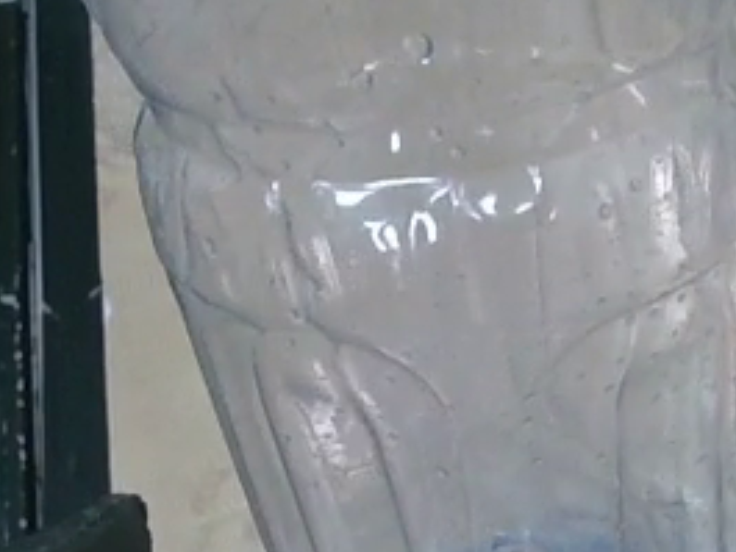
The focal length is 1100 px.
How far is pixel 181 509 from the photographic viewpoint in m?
0.493

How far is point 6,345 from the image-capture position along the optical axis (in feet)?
1.780

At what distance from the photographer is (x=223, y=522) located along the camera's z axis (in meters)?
0.486

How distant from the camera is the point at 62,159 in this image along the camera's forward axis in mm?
576
